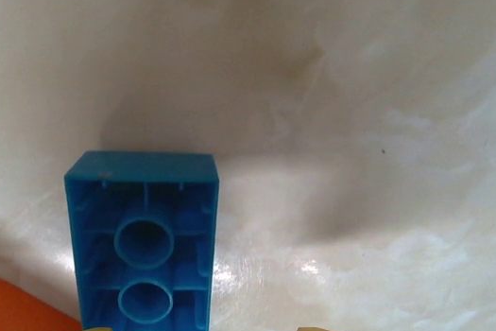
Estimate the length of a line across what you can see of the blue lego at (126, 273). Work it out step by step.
True size ≈ 3.1 cm
Opposite edges: (76, 272), (211, 276)
Size in the image = √((211 - 76)² + (276 - 272)²) = 135 px
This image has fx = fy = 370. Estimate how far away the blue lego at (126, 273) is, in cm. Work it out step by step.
Depth = focal length × true size / size in the image = 370 × 3.1 / 135 = 8.5 cm
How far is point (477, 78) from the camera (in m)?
0.094
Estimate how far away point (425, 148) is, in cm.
10.1
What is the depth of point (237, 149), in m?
0.099
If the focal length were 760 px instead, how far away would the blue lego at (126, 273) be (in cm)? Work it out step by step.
Depth = focal length × true size / size in the image = 760 × 3.1 / 135 = 17.5 cm
